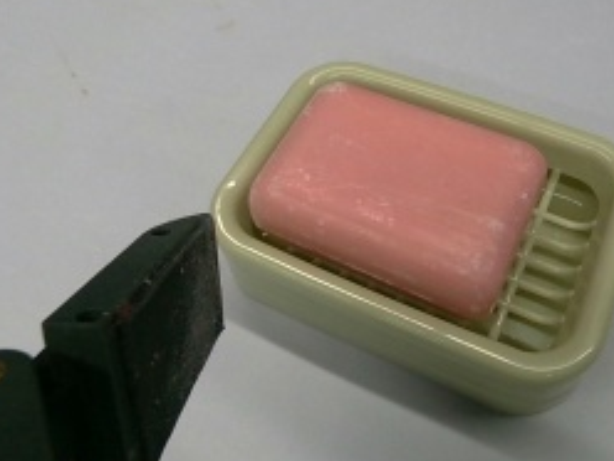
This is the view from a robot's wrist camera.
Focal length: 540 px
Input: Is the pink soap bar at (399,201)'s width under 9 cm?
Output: yes
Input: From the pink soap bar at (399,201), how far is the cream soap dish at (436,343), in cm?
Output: 3.9
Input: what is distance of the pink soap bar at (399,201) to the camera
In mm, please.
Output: 149
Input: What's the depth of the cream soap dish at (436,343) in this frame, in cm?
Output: 14.4
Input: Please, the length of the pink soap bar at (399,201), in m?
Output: 0.075
